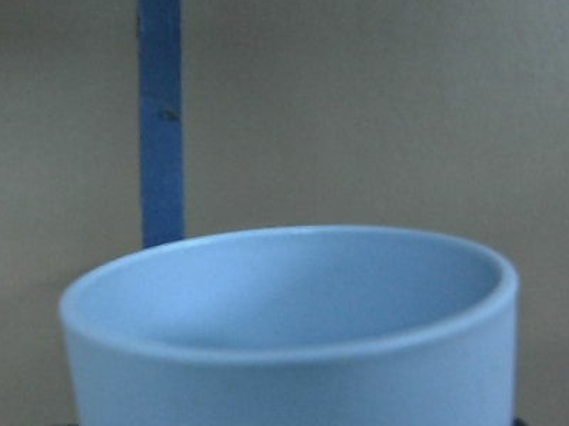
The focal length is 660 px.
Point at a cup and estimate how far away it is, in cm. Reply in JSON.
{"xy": [305, 382], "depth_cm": 12.0}
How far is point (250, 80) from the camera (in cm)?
16.0
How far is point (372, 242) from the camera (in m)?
0.16
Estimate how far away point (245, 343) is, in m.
0.16
